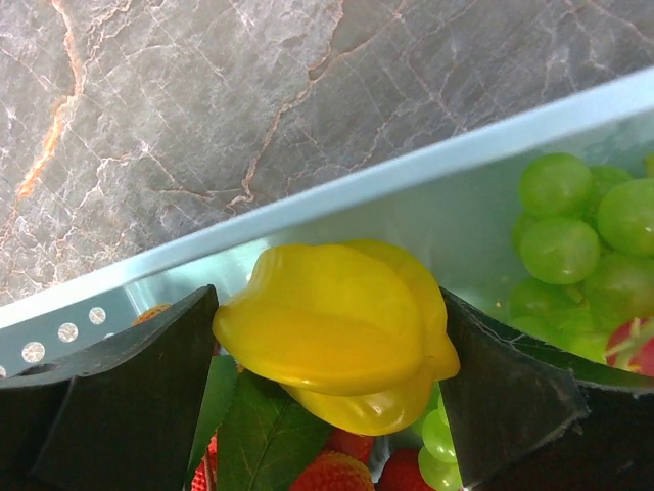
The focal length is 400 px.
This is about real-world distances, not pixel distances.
Distance of pixel (230,274) relative to pixel (585,474)?
Answer:
~150 mm.
Estimate the distance from the camera to pixel (542,26).
Answer:
~124 mm.
How far off is pixel (542,26) from pixel (285,165)?
Answer:
~100 mm.
Is pixel (230,274) less than 400 mm from the camera? Answer yes or no.
Answer:
Yes.
